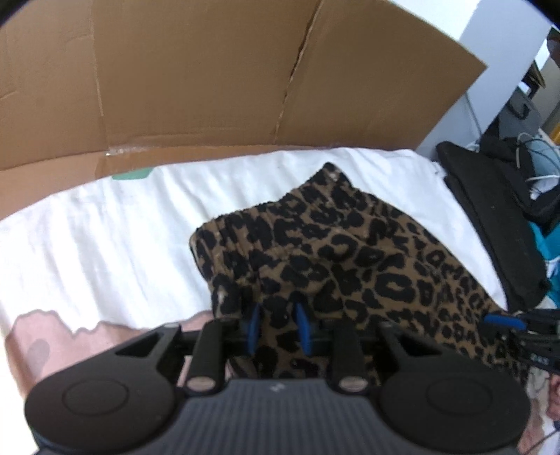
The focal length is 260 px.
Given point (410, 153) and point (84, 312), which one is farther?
point (410, 153)

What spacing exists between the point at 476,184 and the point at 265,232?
1.199 feet

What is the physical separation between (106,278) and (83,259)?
1.07 inches

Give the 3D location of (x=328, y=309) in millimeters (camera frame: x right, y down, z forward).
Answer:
(33, 41, 160)

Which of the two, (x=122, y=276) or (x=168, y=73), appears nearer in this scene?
(x=122, y=276)

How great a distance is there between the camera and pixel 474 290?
8.52 inches

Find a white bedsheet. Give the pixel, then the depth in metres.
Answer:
(105,238), 0.165 metres

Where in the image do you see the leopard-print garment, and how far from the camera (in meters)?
[350, 252], 0.174 meters

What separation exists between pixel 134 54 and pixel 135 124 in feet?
0.28

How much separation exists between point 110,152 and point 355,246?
0.27 meters

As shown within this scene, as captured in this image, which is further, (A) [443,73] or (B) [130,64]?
(A) [443,73]

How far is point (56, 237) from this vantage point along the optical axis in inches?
5.91

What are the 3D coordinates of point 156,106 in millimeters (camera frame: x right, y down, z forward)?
(-132, -152, 235)

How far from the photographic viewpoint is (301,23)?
0.18 meters

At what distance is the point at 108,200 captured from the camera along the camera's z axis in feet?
0.59

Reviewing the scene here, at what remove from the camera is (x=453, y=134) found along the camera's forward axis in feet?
1.14

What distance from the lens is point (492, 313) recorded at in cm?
20.7

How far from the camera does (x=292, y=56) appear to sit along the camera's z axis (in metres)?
0.21

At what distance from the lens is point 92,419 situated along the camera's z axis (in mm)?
37
